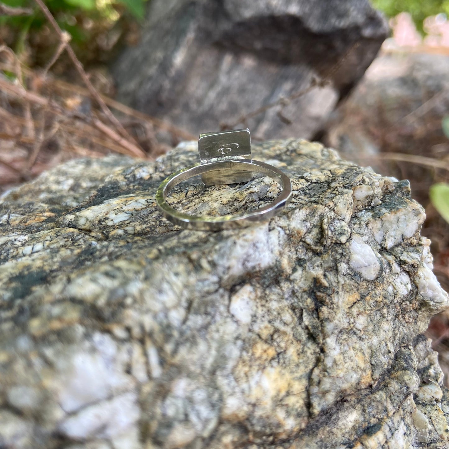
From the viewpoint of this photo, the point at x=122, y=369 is 7.0 cm away.
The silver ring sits 9.4 cm from the camera.
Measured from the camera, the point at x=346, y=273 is 8.0 cm away.
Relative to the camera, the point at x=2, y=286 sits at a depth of 7.5 cm.
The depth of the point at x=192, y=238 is 7.8 cm.
